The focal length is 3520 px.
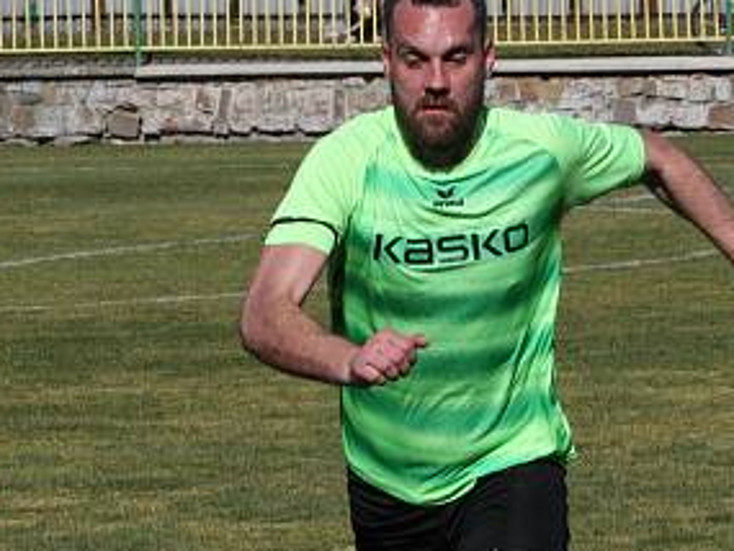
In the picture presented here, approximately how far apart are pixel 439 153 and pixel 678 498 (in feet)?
21.6

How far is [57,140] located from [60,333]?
19.3 metres

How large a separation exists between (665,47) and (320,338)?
112 feet

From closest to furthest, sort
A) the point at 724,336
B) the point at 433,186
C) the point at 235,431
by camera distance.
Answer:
1. the point at 433,186
2. the point at 235,431
3. the point at 724,336

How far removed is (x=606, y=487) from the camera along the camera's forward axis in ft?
46.0

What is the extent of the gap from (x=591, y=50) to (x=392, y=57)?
34.1m

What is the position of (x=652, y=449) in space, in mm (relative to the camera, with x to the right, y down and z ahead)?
(1221, 742, 15023)

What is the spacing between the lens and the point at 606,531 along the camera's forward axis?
13.0 metres

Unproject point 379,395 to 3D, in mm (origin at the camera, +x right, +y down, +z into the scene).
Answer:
(27, 253, 7441)

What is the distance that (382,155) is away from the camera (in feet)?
24.1

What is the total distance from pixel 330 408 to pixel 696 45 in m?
24.6

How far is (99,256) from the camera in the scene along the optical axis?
24555mm

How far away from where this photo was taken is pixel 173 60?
4069cm

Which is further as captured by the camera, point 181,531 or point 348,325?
point 181,531

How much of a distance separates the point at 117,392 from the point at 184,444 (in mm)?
1857

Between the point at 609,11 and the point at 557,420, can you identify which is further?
the point at 609,11

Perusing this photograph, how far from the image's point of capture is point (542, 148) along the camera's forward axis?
7463 millimetres

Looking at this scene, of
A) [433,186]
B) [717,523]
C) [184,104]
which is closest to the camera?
[433,186]

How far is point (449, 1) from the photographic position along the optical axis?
717 cm

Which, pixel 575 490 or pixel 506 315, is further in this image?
pixel 575 490

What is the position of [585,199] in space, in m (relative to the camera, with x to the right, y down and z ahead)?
(0.48, -0.17, 7.71)

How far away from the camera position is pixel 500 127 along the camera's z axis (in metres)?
7.49

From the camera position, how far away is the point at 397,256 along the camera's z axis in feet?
24.0
